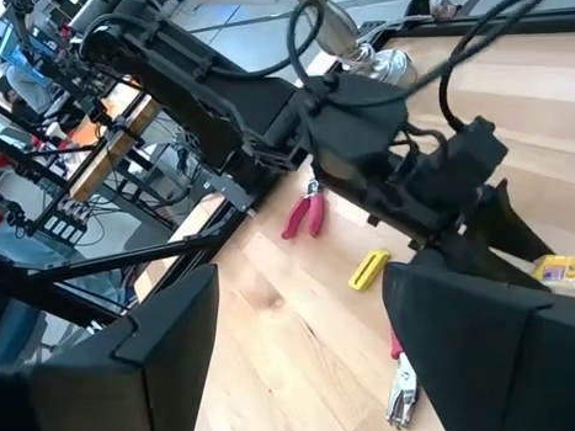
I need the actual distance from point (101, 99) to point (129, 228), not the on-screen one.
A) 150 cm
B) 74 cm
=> B) 74 cm
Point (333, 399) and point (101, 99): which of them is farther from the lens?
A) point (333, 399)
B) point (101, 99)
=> B) point (101, 99)
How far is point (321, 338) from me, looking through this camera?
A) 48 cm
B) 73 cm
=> A) 48 cm
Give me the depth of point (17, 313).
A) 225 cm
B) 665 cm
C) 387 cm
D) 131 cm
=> A) 225 cm
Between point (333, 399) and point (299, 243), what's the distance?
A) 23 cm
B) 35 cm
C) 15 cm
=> A) 23 cm
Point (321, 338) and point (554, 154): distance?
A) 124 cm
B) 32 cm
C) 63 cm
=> B) 32 cm
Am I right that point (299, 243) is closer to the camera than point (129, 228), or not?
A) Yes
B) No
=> A) Yes
